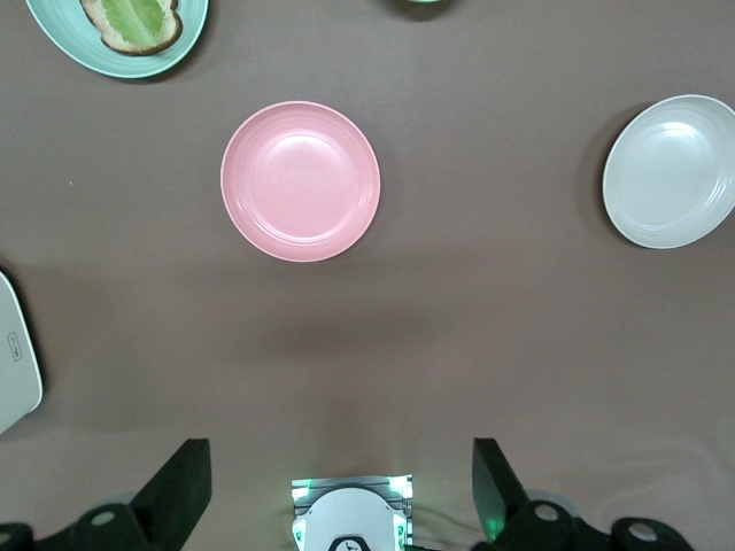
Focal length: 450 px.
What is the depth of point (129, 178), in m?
0.56
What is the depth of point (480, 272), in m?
0.62
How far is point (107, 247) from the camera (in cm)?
58.8
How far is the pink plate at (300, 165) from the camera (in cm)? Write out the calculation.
Actual size ≈ 19.7 cm
Edges: (300, 101), (300, 261)
Size in pixels = 261 − 101 = 160 px
Distance from the camera = focal length × actual size / size in pixels = 450 × 19.7 / 160 = 55.4 cm
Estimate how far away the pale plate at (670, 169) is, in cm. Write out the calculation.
Actual size ≈ 19.4 cm
Edges: (668, 99), (668, 247)
Size in pixels = 247 − 99 = 148 px
Distance from the camera = focal length × actual size / size in pixels = 450 × 19.4 / 148 = 59.0 cm
